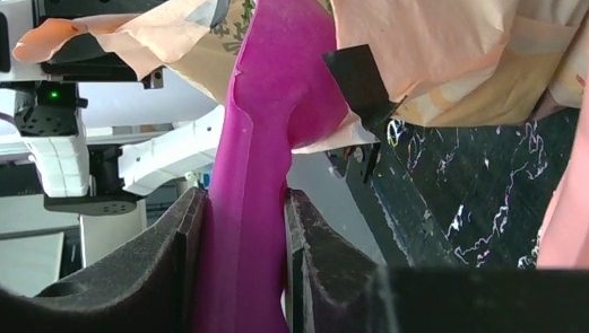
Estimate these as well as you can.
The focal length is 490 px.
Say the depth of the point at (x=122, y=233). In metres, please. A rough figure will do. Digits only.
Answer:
1.16
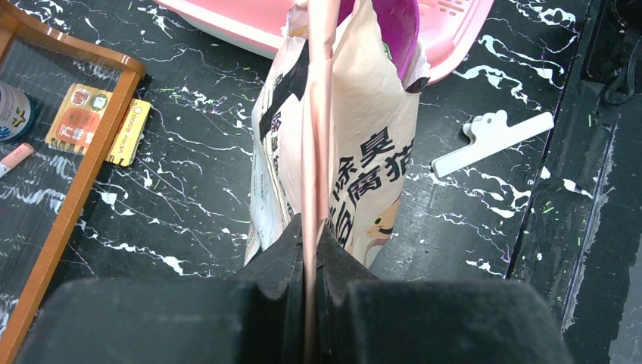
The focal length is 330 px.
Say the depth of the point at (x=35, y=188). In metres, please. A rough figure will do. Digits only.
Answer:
0.38
